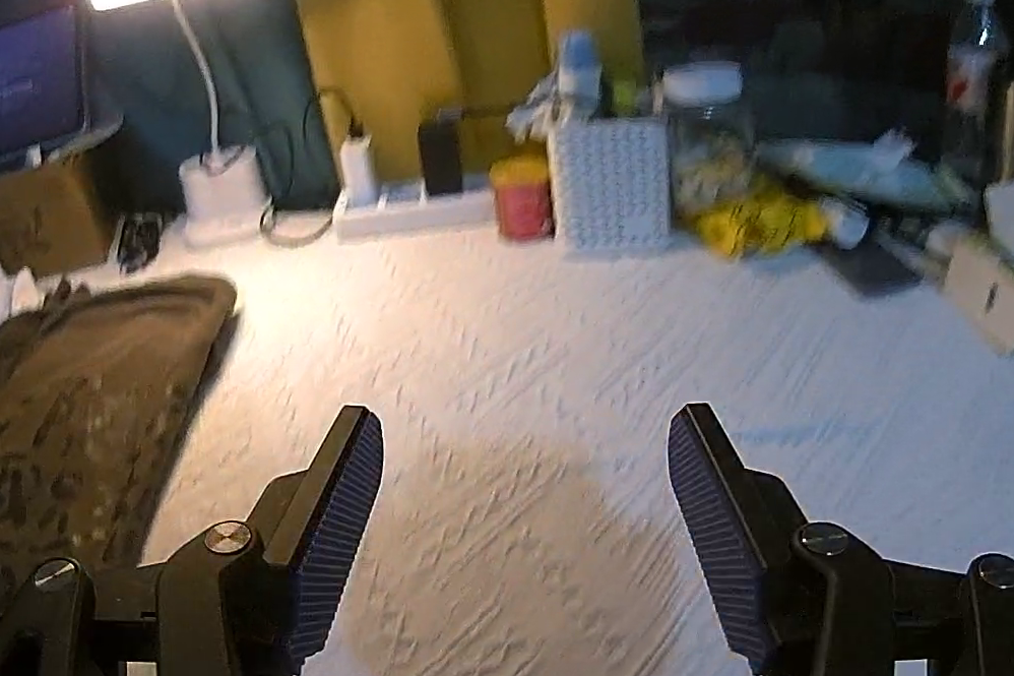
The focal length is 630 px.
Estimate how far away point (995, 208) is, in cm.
34.9
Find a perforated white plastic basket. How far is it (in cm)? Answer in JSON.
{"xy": [609, 168], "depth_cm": 49.0}
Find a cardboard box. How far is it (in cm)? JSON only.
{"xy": [44, 218], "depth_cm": 52.0}
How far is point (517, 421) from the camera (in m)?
0.37
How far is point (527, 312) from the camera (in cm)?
46.7
